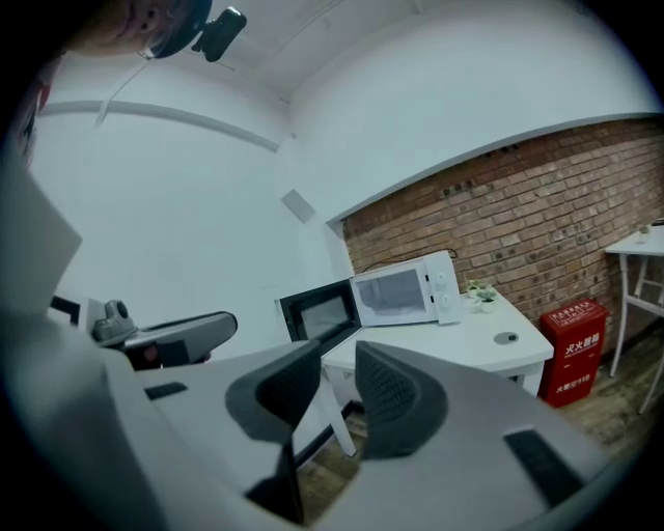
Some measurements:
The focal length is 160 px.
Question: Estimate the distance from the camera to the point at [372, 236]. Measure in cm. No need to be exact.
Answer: 103 cm

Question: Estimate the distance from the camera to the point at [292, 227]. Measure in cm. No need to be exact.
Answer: 105 cm

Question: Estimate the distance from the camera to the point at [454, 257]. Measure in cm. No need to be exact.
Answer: 73 cm

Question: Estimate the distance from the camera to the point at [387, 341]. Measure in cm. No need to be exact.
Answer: 52 cm

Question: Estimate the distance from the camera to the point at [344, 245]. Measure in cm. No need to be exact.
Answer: 117 cm

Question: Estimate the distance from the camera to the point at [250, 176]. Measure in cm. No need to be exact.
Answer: 89 cm

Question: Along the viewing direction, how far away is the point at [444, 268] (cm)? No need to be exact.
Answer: 45 cm

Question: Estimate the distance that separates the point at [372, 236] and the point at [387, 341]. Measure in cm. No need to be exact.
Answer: 71 cm

